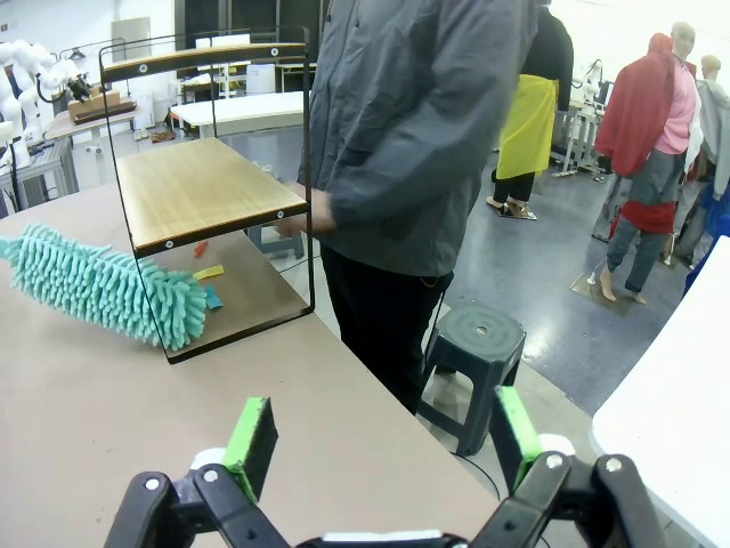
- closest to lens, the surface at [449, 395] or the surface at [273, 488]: the surface at [273, 488]
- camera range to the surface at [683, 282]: 8 ft
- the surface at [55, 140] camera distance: 7 ft
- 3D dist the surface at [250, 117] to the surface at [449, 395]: 5 ft
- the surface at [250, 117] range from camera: 6 ft
